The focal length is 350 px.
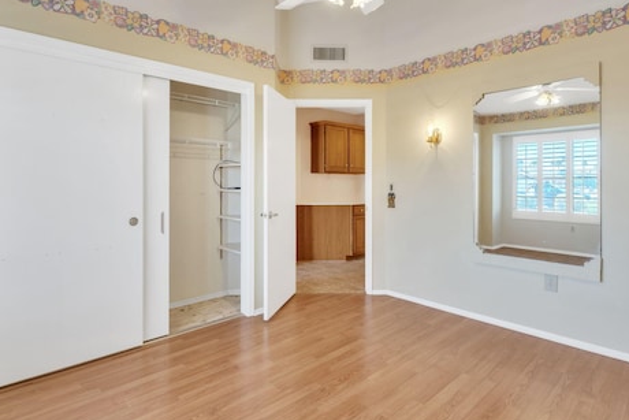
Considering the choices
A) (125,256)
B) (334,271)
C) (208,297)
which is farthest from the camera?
(334,271)

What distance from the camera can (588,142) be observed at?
101 inches

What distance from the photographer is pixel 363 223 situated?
5979 mm

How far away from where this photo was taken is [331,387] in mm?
2263

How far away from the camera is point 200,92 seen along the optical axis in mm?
3691

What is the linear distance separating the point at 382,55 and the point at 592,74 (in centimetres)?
202

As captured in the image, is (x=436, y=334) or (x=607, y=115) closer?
(x=607, y=115)

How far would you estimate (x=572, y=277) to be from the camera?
8.82ft

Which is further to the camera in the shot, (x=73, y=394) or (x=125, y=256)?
(x=125, y=256)

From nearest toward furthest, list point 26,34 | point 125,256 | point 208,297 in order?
1. point 26,34
2. point 125,256
3. point 208,297

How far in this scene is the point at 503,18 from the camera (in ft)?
9.46

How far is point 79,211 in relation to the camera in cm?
250

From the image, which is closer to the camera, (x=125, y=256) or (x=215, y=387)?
(x=215, y=387)

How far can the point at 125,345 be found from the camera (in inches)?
110

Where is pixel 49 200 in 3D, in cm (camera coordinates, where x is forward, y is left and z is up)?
(238, 172, 8)

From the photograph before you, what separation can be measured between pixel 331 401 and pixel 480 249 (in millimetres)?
1929

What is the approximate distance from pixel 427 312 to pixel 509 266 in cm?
90

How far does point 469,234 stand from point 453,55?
5.68 feet

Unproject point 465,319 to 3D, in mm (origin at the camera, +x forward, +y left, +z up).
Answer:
(3312, -1416, -999)

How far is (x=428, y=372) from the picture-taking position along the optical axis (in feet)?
7.92

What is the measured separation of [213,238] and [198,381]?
184 cm

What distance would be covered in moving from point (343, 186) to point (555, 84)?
12.4ft

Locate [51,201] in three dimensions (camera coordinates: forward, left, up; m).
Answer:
(2.38, 1.71, 0.07)
